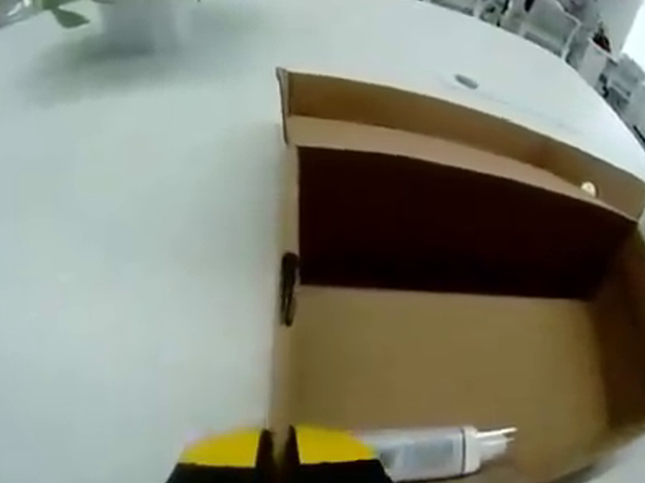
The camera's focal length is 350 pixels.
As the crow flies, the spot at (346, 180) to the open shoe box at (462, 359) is 0.132 m.
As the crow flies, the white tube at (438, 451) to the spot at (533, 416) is 0.100 m.
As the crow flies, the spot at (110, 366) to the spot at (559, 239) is 0.317 m.
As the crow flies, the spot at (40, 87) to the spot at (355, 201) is 0.500 m.
